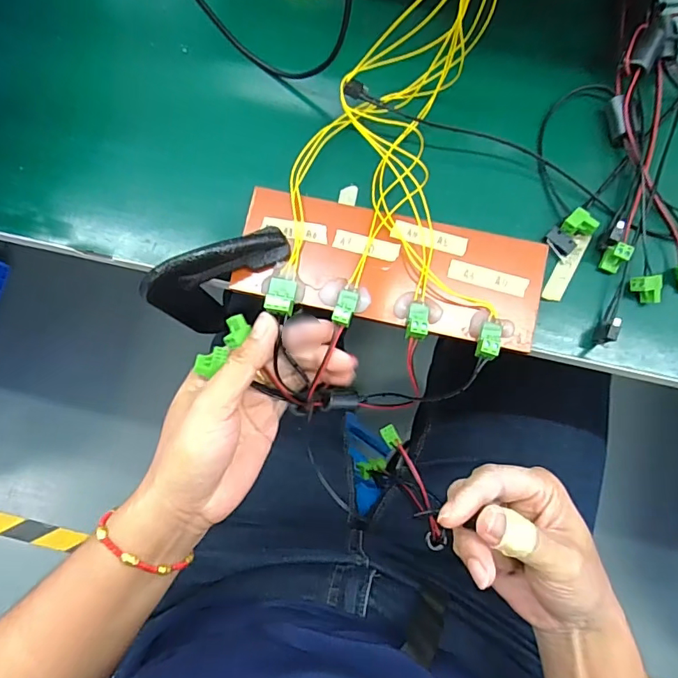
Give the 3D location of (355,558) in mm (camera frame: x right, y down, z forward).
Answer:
(14, 185, 409)

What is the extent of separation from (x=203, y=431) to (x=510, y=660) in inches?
12.73

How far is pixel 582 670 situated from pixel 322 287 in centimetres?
28.9

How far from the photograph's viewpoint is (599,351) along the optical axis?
0.316m

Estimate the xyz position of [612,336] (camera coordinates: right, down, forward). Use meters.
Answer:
(0.168, -0.002, 0.297)

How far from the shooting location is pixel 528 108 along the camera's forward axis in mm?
343

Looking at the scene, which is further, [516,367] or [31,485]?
[31,485]

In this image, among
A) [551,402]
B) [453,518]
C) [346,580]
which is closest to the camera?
[453,518]

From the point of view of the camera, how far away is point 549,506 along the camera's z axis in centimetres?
28.8

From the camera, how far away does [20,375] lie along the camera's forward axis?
106.6 cm

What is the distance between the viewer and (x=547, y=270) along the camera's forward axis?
0.320 meters

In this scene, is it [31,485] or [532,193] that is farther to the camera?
[31,485]

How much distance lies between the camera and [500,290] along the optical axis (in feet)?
1.022

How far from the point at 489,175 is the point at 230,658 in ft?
1.115

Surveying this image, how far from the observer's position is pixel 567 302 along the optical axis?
31.8cm

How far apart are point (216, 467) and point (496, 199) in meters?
0.256

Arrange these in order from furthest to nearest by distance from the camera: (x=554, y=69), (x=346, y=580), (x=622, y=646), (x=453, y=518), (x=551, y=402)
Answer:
(x=551, y=402)
(x=346, y=580)
(x=554, y=69)
(x=622, y=646)
(x=453, y=518)

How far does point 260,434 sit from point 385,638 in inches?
6.16

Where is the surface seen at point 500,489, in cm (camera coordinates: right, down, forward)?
(9.1, 8.6, 27.4)

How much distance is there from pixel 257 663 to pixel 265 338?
0.176m

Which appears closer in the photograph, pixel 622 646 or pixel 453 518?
pixel 453 518

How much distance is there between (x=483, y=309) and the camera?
31.1cm

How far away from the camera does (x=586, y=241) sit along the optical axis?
0.323m
